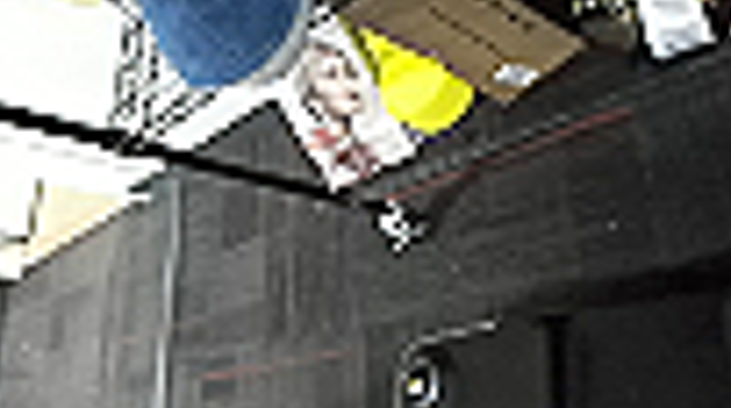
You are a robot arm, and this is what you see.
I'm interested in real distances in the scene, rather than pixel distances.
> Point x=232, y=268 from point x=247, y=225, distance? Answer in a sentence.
The actual distance between point x=232, y=268 and point x=247, y=225 is close to 11.9 cm.
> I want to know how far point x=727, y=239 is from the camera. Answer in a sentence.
From where the picture was taken, point x=727, y=239 is about 80.0 cm away.
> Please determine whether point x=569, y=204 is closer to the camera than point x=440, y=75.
no
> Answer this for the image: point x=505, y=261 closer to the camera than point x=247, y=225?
yes
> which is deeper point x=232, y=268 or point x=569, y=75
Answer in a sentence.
Of point x=232, y=268 and point x=569, y=75, the more remote from the camera is point x=232, y=268.
